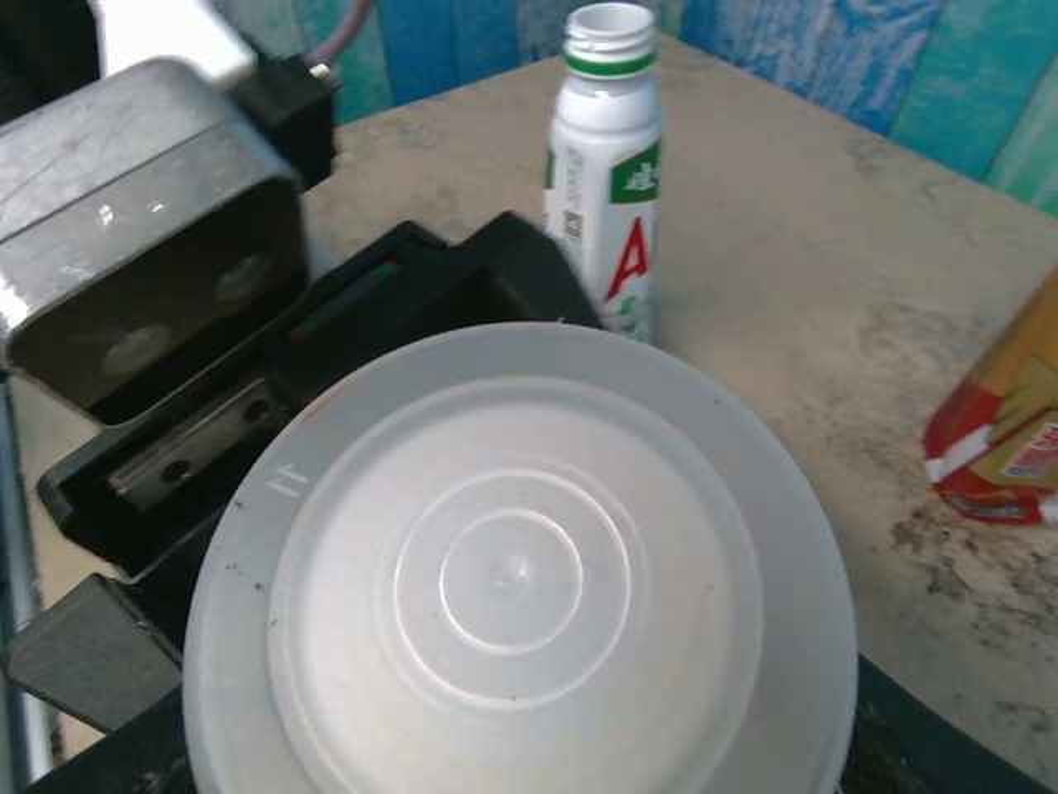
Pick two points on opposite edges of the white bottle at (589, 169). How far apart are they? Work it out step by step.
Actual span ≈ 5.4 cm
Opposite edges: (546, 167), (660, 173)
Apparent span = √((660 − 546)² + (173 − 167)²) = 114 px
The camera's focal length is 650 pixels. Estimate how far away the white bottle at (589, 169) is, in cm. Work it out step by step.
Depth = focal length × actual span / apparent span = 650 × 5.4 / 114 = 30.8 cm
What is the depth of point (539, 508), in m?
0.072
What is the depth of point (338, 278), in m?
0.148
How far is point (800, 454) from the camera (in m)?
0.363
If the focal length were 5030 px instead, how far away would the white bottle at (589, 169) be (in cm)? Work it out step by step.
Depth = focal length × actual span / apparent span = 5030 × 5.4 / 114 = 238.3 cm
